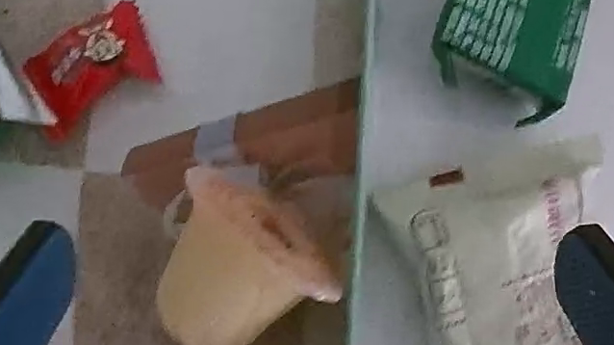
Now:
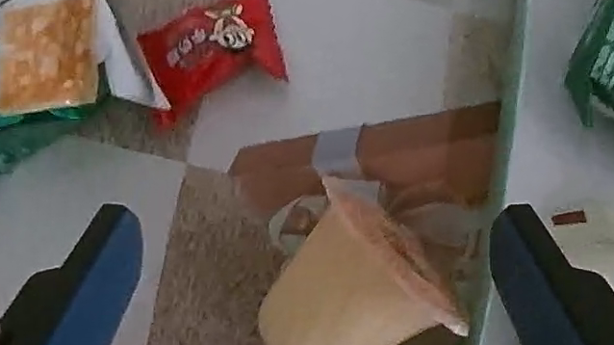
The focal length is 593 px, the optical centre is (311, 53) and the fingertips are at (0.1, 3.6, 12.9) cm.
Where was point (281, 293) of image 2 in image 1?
[170, 279]
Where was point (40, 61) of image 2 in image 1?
out of view
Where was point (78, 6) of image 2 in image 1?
out of view
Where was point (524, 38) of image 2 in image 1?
[371, 13]
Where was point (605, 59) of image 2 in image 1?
[457, 20]
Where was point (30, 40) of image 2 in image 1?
out of view
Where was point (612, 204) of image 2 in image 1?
[491, 160]
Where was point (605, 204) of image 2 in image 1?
[484, 160]
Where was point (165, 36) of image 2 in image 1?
[48, 57]
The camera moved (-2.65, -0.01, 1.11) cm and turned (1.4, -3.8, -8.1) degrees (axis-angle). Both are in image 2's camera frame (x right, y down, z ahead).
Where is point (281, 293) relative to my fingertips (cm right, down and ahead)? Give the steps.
In image 1: (170, 279)
Lens distortion: too large to triangulate
Depth ≈ 12.3 cm
Right of the camera ≈ -0.7 cm
Down from the camera ≈ 5.3 cm
From the fingertips = (right, down, depth) - fingertips = (-0.7, 5.3, 12.3) - (0.1, 3.6, 12.9) = (-0.8, 1.7, -0.6) cm
Would closing now pinch that exact spot? maybe
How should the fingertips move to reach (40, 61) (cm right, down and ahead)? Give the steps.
In image 1: out of view, so can't triangulate
Depth ≈ 13.7 cm
Right of the camera ≈ -6.8 cm
Down from the camera ≈ 0.2 cm
From the fingertips = (right, down, depth) - fingertips = (-6.8, 0.2, 13.7) - (0.1, 3.6, 12.9) = (-6.9, -3.4, 0.8) cm
Would closing now pinch that exact spot? no
